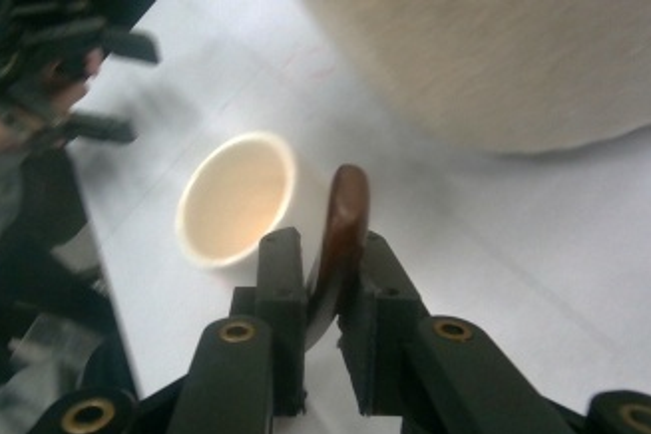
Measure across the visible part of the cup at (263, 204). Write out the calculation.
True size ~ 5.7 cm
Opposite edges: (202, 266), (302, 166)
Size in pixels = sqrt((302 - 202)**2 + (266 - 166)**2) = 141 px
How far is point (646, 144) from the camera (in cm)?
16.4
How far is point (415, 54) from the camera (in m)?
0.134
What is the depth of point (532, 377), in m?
0.157
